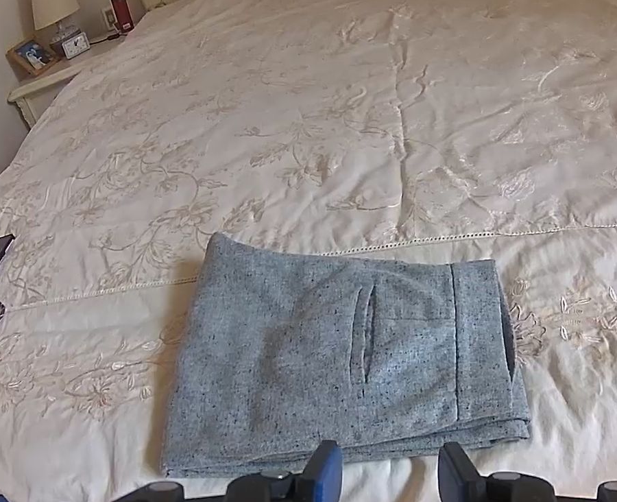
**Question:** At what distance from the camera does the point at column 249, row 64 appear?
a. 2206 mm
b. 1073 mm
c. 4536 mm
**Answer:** b

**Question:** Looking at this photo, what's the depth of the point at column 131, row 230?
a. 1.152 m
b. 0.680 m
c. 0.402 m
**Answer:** b

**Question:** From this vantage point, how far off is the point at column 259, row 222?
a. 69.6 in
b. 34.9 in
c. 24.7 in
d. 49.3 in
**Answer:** c

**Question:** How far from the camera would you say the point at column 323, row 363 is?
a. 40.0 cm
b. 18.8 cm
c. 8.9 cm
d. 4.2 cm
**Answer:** a

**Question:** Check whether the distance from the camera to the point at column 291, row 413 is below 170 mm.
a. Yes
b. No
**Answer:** b

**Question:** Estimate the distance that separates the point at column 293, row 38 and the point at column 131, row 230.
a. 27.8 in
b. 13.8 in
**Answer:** a

